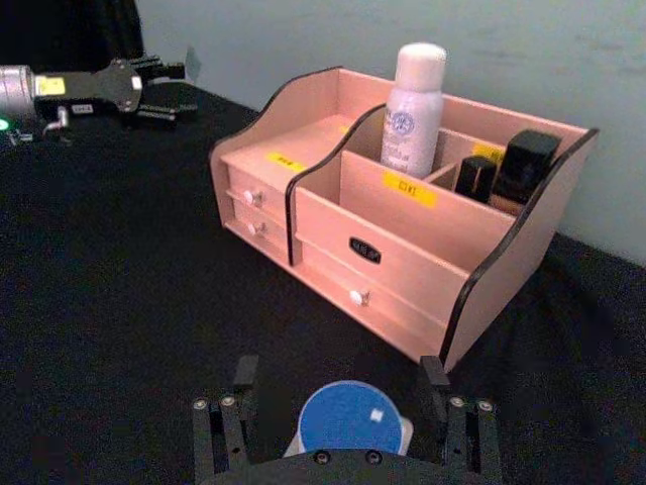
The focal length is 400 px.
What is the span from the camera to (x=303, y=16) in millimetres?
576

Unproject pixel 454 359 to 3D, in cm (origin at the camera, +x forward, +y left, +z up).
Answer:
(28.5, -9.7, -8.4)

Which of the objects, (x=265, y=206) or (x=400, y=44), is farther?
(x=400, y=44)

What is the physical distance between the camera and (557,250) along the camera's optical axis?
403 mm

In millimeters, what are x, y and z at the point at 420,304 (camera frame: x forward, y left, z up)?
(281, -71, -44)

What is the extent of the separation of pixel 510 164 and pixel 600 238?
0.749ft

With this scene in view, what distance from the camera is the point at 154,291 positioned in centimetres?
36.1

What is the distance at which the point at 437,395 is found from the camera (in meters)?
0.142

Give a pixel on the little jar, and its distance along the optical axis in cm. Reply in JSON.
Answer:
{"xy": [348, 416], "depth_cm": 21.0}

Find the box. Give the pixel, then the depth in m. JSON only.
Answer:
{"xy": [394, 254], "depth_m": 0.279}

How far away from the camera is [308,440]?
20.1cm

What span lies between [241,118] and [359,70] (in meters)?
0.259

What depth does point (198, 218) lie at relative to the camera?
454 mm

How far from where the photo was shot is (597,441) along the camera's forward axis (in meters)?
0.249

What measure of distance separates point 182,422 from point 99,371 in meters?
0.083

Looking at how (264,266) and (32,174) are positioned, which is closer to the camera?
(264,266)

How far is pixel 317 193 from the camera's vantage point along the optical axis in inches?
13.93

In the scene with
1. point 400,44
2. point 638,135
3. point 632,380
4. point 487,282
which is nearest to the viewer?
point 487,282

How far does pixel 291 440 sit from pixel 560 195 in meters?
0.268
